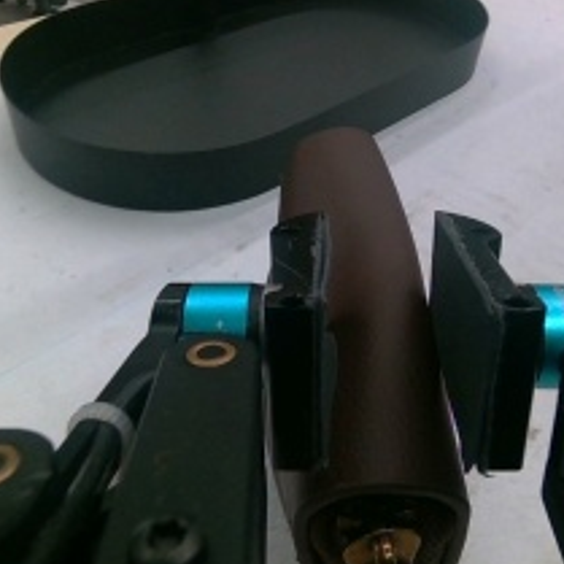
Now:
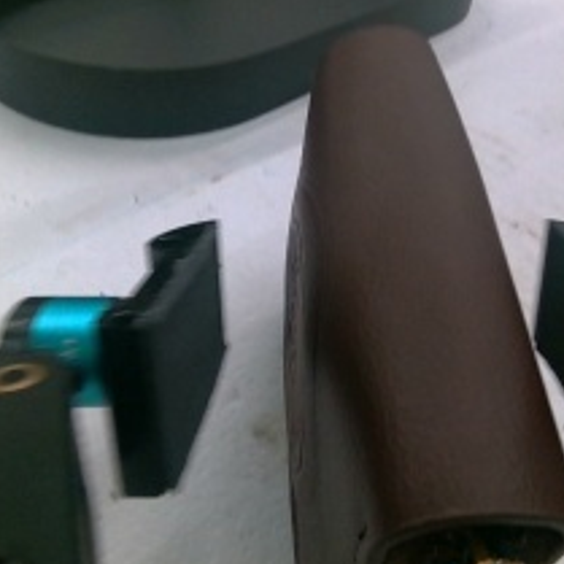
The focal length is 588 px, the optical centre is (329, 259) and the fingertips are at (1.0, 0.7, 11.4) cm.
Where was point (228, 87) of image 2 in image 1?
[248, 163]
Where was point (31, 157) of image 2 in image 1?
[75, 232]
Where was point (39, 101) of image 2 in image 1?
[81, 181]
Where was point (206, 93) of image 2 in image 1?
[230, 169]
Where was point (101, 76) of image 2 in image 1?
[135, 159]
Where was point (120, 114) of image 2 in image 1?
[153, 190]
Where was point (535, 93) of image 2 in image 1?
[537, 150]
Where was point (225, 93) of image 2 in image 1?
[246, 167]
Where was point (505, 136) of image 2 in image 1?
[508, 195]
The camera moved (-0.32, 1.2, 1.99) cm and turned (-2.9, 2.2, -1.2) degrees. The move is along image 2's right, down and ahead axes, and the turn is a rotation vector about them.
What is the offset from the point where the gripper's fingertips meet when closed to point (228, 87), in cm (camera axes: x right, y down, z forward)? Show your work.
In image 1: (248, 163)
Lens distortion: small
With the camera's turn undone = (248, 163) rotated by (2.9, -2.2, 1.2) degrees = (226, 130)
Shift in y = 130 - 87 = 43 px
Pixels from centre = 130 - 259 = -129 px
Depth = (focal length * move down - pixels from centre * move ahead) / shift = (588 * 1.2 - (-129) * 1.99) / 43 = (705.6 - (-256.71)) / 43 = 962.31 / 43 = 22.4 cm
Right of the camera = (x - centre x) * depth / focal length = (228 - 329) * 22.4 / 588 = -3.8 cm
Down from the camera = (y - centre y) * depth / focal length = (87 - 259) * 22.4 / 588 = -6.6 cm
From the fingertips = (right, down, depth) - fingertips = (-3.8, -6.6, 22.4) - (1.0, 0.7, 11.4) = (-4.8, -7.3, 11.0) cm
Would the fingertips close on that exact spot? no
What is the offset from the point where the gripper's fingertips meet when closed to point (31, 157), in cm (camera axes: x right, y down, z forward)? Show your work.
In image 1: (75, 232)
Lens distortion: small
With the camera's turn undone = (75, 232) rotated by (2.9, -2.2, 1.2) degrees = (48, 196)
Shift in y = 196 - 157 = 39 px
Pixels from centre = 196 - 259 = -63 px
Depth = (focal length * move down - pixels from centre * move ahead) / shift = (588 * 1.2 - (-63) * 1.99) / 39 = (705.6 - (-125.37)) / 39 = 830.97 / 39 = 21.3 cm
Right of the camera = (x - centre x) * depth / focal length = (31 - 329) * 21.3 / 588 = -10.8 cm
Down from the camera = (y - centre y) * depth / focal length = (157 - 259) * 21.3 / 588 = -3.7 cm
From the fingertips = (right, down, depth) - fingertips = (-10.8, -3.7, 21.3) - (1.0, 0.7, 11.4) = (-11.8, -4.4, 9.9) cm
Would the fingertips close on that exact spot? no
